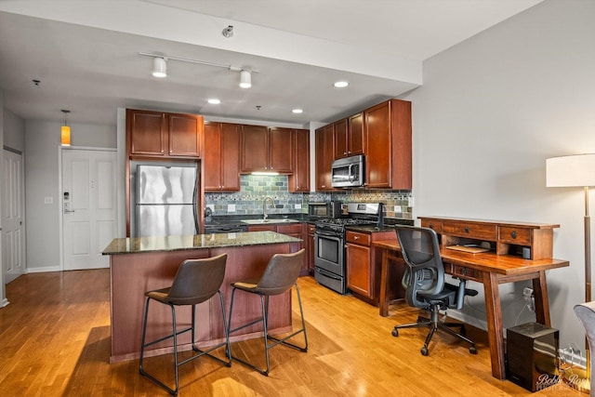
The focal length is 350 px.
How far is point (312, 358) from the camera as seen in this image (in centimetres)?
270

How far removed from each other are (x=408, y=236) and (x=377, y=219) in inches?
66.4

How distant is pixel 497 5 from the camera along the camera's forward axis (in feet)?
9.05

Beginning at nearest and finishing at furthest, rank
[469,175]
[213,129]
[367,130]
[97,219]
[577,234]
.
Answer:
[577,234]
[469,175]
[367,130]
[213,129]
[97,219]

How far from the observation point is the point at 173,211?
180 inches

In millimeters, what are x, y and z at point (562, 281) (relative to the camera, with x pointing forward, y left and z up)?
(2648, -2012, -627)

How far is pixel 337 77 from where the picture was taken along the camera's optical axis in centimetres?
358

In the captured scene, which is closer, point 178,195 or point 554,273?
point 554,273

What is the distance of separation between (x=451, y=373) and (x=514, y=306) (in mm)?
956

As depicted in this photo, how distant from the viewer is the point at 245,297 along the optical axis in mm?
3010

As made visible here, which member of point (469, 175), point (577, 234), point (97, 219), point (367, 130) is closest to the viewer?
point (577, 234)

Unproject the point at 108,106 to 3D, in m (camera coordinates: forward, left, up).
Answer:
(4.70, 2.54, 1.24)

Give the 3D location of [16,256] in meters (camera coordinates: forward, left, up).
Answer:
(5.25, 4.23, -0.87)

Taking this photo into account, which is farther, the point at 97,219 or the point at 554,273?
the point at 97,219

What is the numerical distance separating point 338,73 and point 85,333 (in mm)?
3423

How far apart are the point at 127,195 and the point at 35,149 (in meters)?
2.56

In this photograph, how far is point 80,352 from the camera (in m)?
2.80

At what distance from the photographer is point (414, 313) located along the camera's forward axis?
12.1 feet

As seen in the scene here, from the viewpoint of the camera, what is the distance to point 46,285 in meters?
4.89

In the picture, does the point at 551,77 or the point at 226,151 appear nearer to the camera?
the point at 551,77

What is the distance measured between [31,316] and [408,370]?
3.75 meters

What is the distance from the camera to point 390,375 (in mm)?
2459

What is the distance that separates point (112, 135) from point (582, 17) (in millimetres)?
6410
